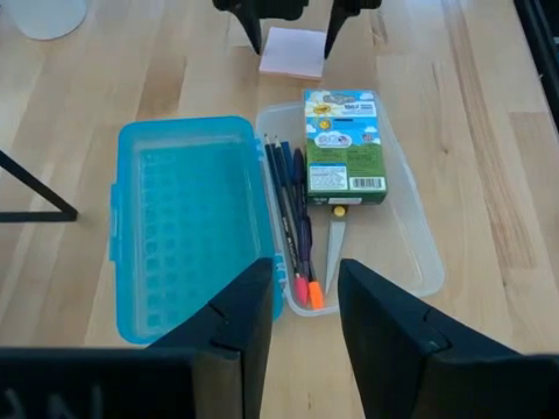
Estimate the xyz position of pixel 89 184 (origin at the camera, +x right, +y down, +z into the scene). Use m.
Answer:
(-0.206, -0.027, 0.401)

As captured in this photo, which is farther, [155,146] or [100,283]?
[155,146]

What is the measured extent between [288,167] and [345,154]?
64 millimetres

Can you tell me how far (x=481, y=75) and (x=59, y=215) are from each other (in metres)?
0.501

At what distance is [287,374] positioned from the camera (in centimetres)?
31.5

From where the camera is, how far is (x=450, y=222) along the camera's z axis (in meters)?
0.369

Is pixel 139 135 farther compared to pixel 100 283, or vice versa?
pixel 139 135

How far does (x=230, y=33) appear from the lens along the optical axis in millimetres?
494

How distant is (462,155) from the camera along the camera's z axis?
1.321ft

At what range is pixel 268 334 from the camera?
3.69 inches

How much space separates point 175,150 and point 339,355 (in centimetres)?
26.0

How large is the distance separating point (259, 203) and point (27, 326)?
0.243m

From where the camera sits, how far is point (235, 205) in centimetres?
37.8

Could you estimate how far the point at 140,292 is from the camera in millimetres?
330

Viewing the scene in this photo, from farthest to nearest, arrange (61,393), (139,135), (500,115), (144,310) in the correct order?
(500,115) > (139,135) > (144,310) > (61,393)

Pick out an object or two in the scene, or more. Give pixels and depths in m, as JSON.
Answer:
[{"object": "yellow-green crayon box", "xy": [345, 149], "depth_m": 0.360}]

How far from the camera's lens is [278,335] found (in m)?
0.328

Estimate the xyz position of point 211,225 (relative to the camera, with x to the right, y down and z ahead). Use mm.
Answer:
(-67, 15, 367)
